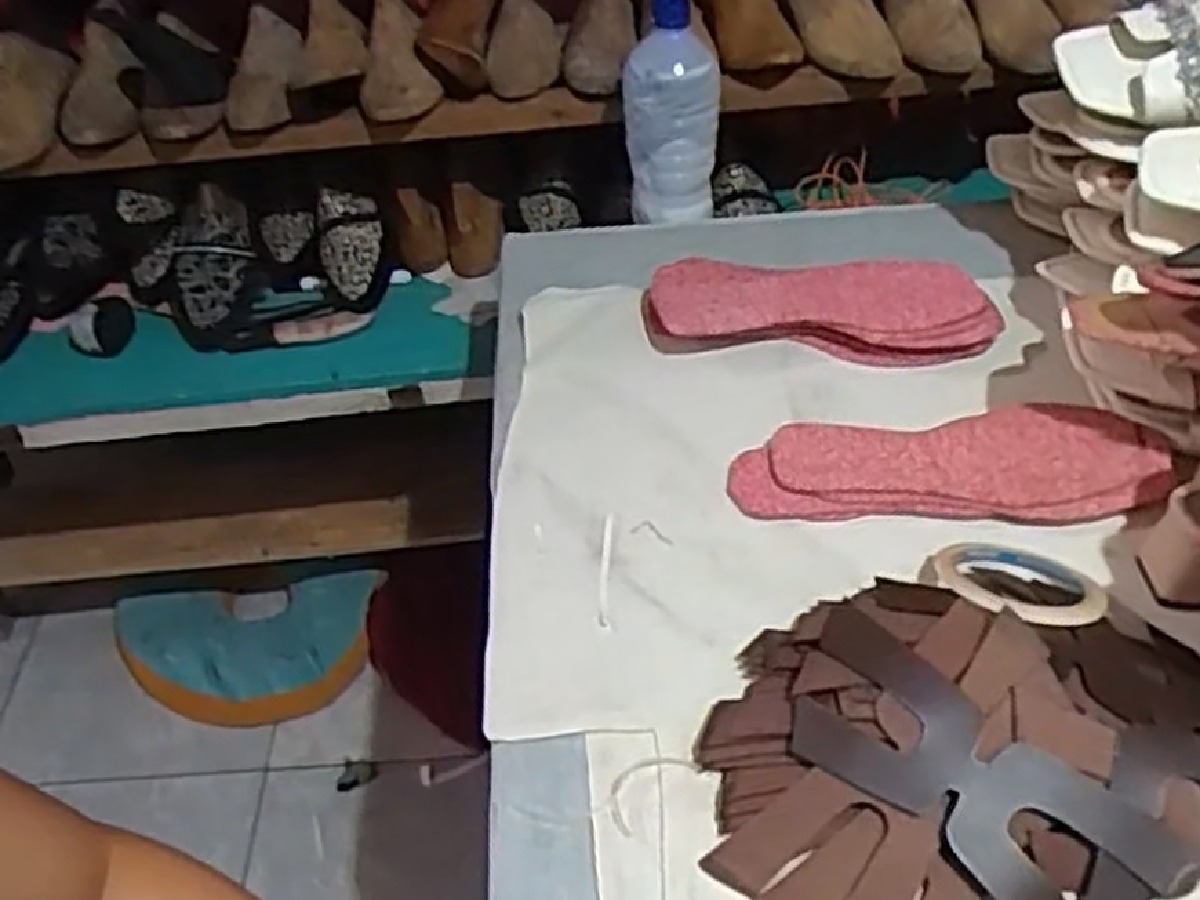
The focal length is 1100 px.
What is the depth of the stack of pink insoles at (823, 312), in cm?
86.3
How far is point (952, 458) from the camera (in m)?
0.73
